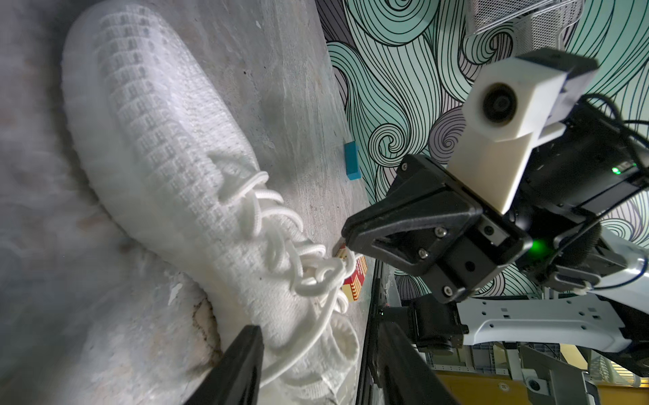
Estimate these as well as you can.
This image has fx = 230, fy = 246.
Centering the claw on the shoe at <170, 165> means moving it 6.3 centimetres to the left and 5.9 centimetres up.
The distance from the camera to the shoe at <170, 165> is 9.6 centimetres.
